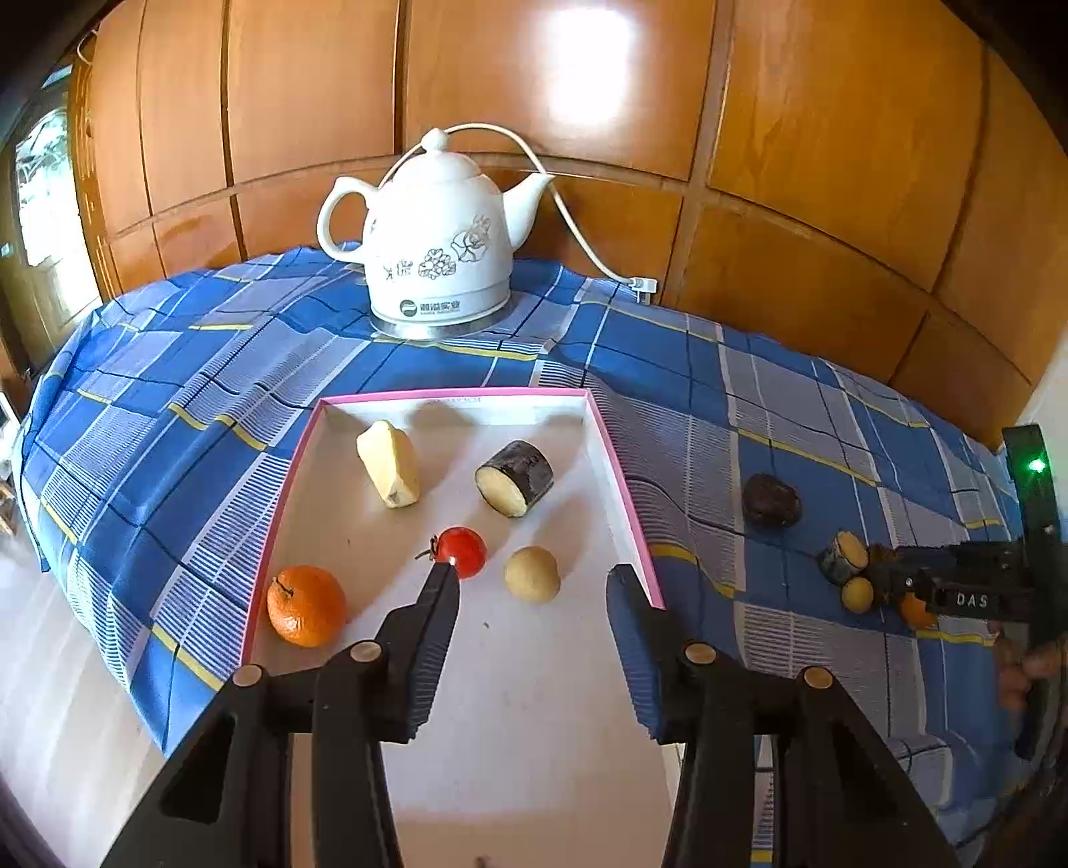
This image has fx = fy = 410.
Which way would you flick the orange at pixel 306,606, left or right from the camera's view, to widen its gap to the small tan fruit at pixel 532,573? Left.
If the white electric kettle at pixel 437,244 and the orange at pixel 306,606 swapped places, would the white electric kettle at pixel 437,244 end up closer to the camera than it is now? Yes.
Trimming a strip off just one side edge, which side, right or left, would you crop to cut out the orange at pixel 306,606 but keep the small tan fruit at pixel 532,573? Left.
